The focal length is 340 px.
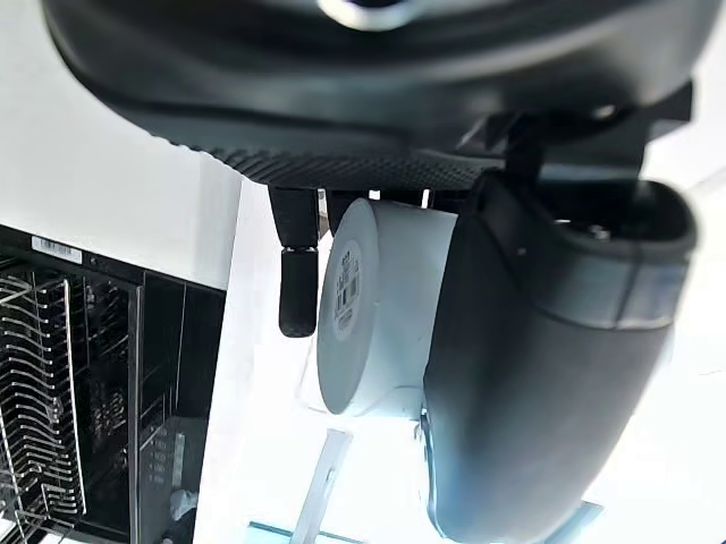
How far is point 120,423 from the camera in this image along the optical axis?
45.7cm

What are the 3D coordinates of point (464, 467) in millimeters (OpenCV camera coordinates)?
(16, 32, 61)

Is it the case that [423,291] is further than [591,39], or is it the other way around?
[423,291]

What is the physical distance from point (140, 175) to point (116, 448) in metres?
0.40

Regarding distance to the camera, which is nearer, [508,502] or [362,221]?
[508,502]

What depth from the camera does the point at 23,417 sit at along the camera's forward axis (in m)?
0.46

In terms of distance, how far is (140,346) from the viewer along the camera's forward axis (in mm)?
393

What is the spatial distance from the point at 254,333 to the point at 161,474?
0.29m

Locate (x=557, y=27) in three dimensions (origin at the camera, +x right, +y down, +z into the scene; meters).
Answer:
(0.019, -0.028, 0.036)

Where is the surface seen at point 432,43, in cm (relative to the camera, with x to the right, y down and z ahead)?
(0.6, -2.8, 3.9)

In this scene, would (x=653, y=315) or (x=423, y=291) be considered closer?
(x=653, y=315)

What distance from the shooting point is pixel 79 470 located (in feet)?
1.64

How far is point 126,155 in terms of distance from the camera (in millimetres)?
313

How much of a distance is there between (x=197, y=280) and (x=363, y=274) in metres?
0.33

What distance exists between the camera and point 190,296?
36.4cm

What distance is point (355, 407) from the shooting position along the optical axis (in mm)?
86

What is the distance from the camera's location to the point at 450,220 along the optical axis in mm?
97

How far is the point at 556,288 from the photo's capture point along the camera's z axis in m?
0.04

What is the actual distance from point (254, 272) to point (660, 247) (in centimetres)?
33.4

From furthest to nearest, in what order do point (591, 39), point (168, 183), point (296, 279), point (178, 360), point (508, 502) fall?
point (178, 360), point (168, 183), point (296, 279), point (508, 502), point (591, 39)

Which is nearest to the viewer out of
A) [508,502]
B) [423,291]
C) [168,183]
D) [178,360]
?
[508,502]

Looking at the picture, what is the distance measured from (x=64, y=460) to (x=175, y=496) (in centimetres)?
17.9

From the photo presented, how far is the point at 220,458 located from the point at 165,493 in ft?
0.47
